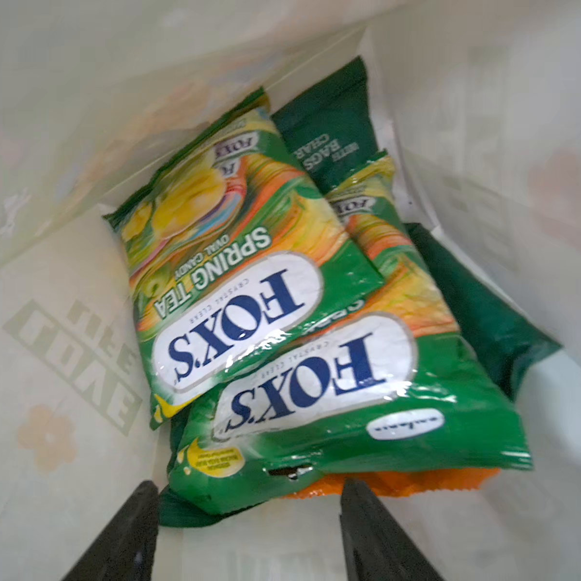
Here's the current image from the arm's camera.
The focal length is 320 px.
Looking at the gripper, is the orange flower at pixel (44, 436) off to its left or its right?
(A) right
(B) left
B
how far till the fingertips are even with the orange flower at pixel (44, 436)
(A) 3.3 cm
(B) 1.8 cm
A
